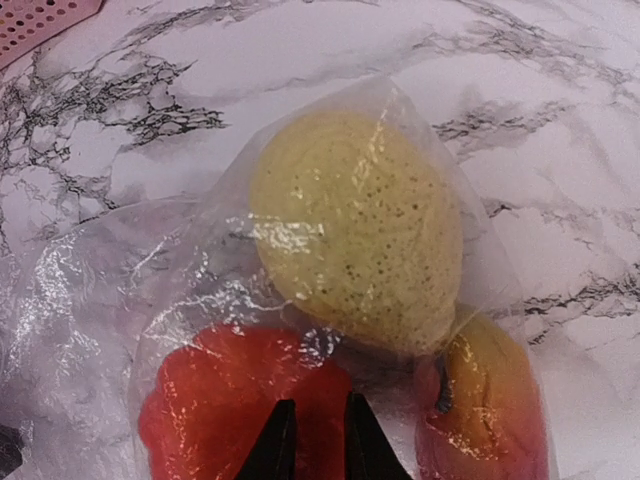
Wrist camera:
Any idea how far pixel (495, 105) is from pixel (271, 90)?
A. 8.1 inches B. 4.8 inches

B. 4.8 inches

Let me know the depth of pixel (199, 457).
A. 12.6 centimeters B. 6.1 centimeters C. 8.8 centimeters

C. 8.8 centimeters

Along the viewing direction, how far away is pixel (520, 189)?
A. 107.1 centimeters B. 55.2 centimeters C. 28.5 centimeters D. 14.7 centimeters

D. 14.7 centimeters

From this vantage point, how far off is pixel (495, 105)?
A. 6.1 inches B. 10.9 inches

A. 6.1 inches

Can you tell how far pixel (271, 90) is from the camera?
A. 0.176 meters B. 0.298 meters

A. 0.176 meters

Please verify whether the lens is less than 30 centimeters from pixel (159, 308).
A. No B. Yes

B. Yes

